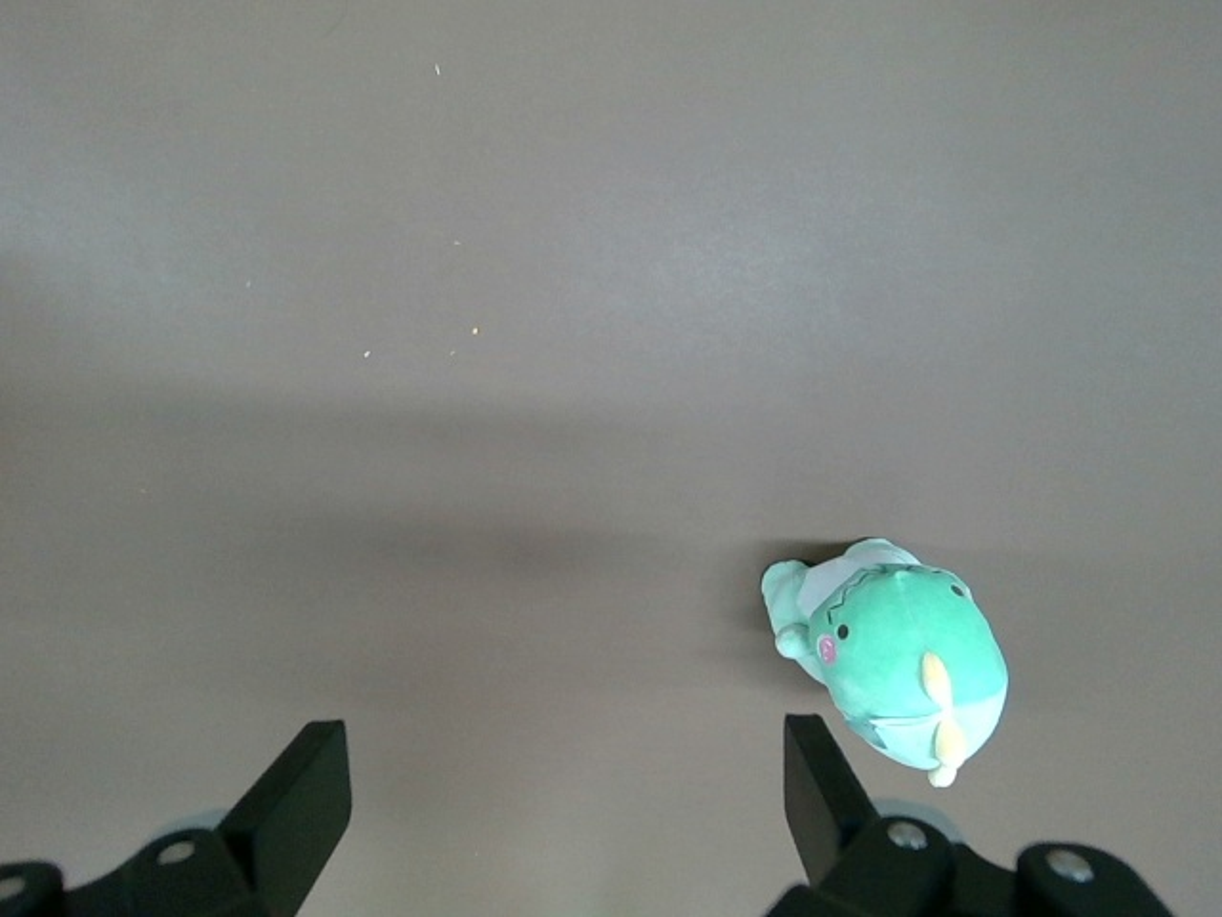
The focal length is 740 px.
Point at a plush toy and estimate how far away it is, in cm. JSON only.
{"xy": [888, 629], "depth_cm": 39.4}
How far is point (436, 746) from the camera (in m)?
0.596
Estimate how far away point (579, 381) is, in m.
0.543
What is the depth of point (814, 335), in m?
0.533
